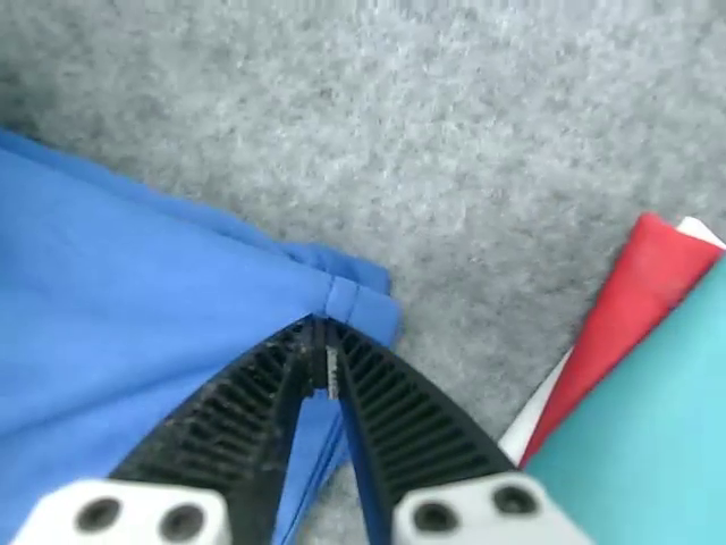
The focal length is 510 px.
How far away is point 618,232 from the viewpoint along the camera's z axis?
14.3 cm

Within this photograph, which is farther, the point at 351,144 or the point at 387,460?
the point at 351,144

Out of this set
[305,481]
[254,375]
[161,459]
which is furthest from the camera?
[305,481]

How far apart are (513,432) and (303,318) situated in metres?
0.078

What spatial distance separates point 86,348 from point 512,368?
0.120 m

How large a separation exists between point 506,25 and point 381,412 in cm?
9.5

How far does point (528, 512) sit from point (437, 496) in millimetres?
14

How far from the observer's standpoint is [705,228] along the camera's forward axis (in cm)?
14.1

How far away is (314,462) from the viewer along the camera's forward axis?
151mm

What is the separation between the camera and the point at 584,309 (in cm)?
15.1

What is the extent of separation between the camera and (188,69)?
0.414 feet

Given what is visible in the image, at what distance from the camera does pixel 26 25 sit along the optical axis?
122 millimetres

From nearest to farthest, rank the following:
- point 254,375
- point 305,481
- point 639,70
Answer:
point 254,375 → point 639,70 → point 305,481

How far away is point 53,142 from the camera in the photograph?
13.1 cm

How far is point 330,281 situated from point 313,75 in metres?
0.051

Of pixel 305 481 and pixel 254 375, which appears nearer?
pixel 254 375

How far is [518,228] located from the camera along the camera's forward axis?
14.2 centimetres

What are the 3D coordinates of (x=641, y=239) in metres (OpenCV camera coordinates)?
(0.070, -0.006, 0.128)

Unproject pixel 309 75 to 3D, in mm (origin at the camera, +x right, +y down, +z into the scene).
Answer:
(-12, -47, 127)

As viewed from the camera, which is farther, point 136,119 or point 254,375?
point 136,119

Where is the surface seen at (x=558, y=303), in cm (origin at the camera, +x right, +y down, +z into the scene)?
(5.8, 1.1, 15.0)

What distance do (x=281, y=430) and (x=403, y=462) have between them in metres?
0.025

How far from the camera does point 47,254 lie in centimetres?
12.9
